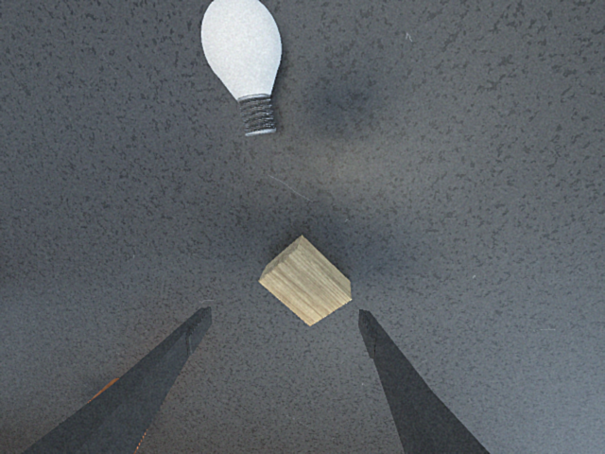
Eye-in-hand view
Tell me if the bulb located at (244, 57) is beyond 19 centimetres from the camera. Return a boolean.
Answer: False
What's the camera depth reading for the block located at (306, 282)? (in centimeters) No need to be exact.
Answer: 15
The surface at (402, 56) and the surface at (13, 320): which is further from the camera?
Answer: surface at (13, 320)
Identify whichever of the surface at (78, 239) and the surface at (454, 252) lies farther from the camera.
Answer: surface at (78, 239)
